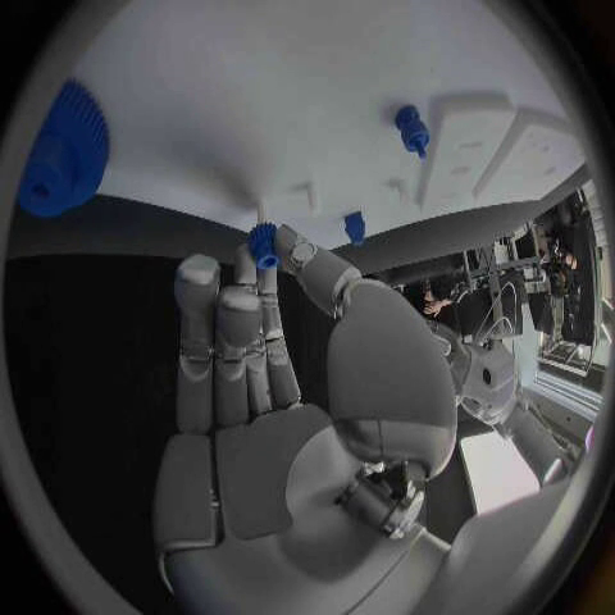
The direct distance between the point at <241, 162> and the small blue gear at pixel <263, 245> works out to 4.5 centimetres.
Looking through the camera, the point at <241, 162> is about 8.0 centimetres away.
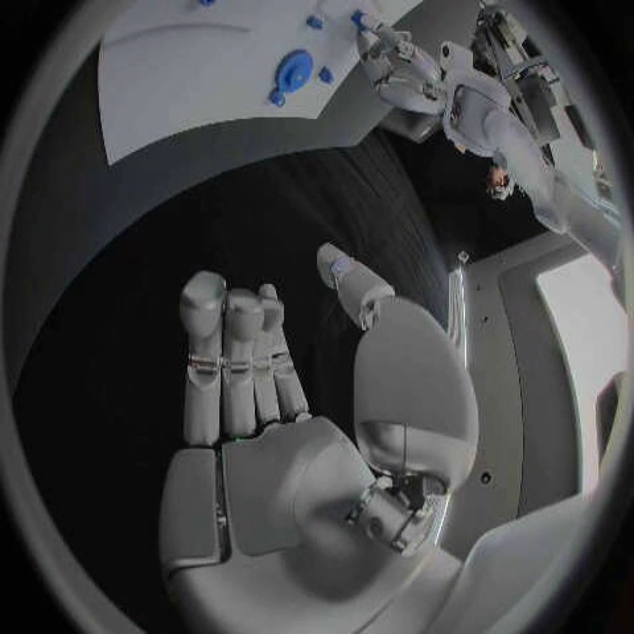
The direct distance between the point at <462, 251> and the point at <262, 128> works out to 357.5 centimetres.
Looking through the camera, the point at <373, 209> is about 125.3 centimetres away.
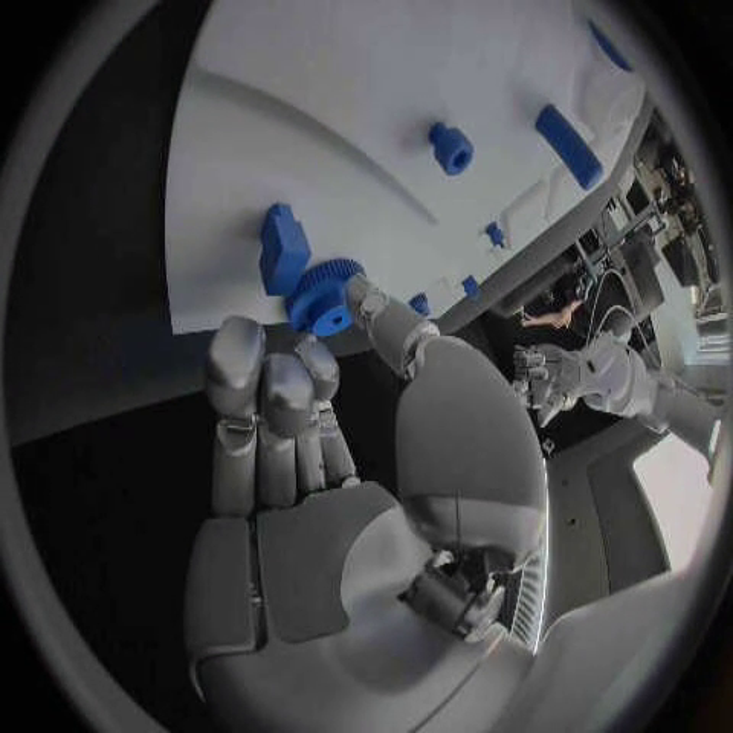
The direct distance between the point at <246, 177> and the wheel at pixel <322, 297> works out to 7.2 centimetres.
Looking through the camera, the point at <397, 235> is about 12.8 centimetres away.
